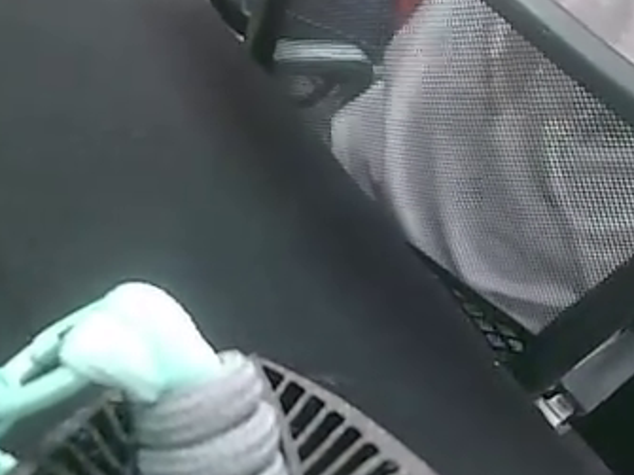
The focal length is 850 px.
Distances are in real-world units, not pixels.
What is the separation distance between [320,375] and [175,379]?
33.0 centimetres

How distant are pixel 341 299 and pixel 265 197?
7.7cm

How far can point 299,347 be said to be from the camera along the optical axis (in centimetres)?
44.0

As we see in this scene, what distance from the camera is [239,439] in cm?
10.8

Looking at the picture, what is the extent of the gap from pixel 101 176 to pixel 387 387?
0.613 feet

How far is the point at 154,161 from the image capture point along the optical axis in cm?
47.4

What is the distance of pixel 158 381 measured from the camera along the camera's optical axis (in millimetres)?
107

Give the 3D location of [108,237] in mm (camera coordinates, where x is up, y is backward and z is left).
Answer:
(0, -422, 103)

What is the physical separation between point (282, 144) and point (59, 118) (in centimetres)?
14.4

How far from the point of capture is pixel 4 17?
19.20 inches

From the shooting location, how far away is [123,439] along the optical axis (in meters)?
0.11

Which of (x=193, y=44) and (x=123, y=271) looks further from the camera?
(x=193, y=44)

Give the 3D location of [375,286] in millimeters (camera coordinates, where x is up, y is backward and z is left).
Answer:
(-29, -502, -35)

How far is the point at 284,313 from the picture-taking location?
0.45 meters

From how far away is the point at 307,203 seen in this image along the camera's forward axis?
1.701ft

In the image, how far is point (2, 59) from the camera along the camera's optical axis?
46.4 centimetres

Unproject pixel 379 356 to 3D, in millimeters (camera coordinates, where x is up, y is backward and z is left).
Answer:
(-65, -464, -34)

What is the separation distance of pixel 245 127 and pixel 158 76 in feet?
0.20

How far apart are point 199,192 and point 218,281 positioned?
2.45 inches
